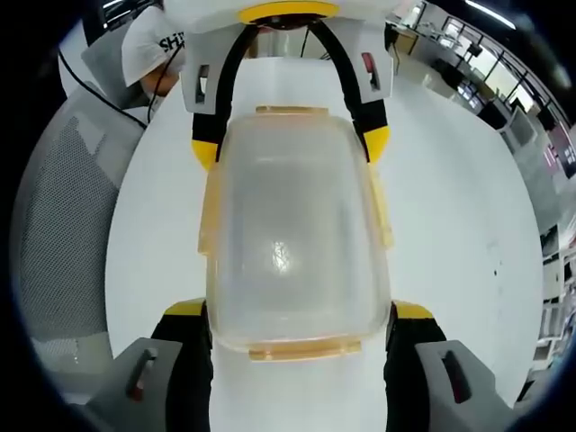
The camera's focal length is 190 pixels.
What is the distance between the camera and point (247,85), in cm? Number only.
26.9
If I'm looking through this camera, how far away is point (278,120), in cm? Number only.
14.9
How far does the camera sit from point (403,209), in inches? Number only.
8.0
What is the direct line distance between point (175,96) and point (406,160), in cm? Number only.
41.9
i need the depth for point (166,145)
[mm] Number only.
213
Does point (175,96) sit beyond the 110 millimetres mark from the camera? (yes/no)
Yes
